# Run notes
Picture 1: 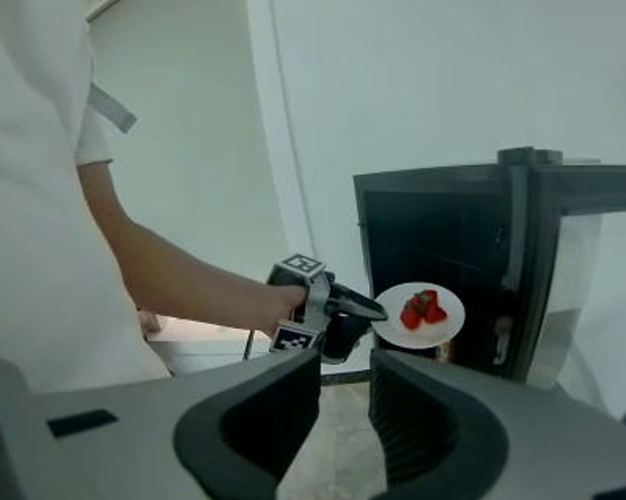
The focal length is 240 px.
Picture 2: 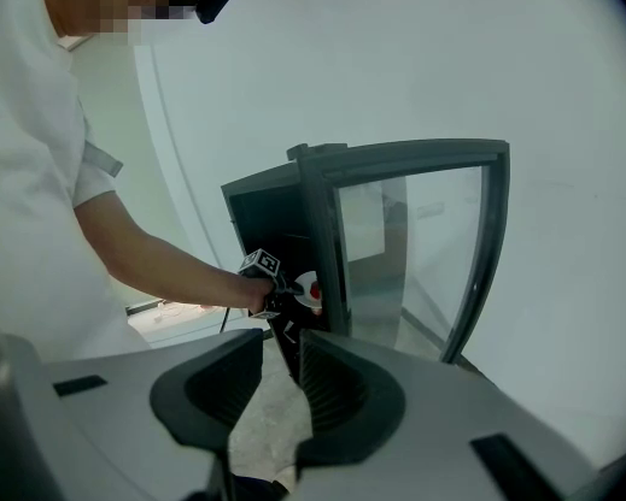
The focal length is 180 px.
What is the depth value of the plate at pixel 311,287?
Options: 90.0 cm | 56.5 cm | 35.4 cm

56.5 cm

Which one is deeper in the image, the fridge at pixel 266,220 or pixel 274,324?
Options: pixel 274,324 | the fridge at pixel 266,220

pixel 274,324

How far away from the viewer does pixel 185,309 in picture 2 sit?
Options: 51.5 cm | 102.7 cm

102.7 cm

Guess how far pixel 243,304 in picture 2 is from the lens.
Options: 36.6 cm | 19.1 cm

36.6 cm

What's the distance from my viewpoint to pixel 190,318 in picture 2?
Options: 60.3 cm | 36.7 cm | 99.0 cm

99.0 cm

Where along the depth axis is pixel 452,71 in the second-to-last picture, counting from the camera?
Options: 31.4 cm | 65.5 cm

65.5 cm

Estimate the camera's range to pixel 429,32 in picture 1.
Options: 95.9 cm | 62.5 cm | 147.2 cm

62.5 cm

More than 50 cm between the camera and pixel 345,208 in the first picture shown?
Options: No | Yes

Yes

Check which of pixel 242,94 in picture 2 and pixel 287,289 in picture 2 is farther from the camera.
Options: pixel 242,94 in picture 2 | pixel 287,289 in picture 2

pixel 242,94 in picture 2

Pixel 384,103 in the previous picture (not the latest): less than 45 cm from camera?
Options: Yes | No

No

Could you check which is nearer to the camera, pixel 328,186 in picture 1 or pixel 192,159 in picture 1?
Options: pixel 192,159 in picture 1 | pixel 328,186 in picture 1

pixel 328,186 in picture 1

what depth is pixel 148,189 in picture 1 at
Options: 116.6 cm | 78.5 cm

116.6 cm

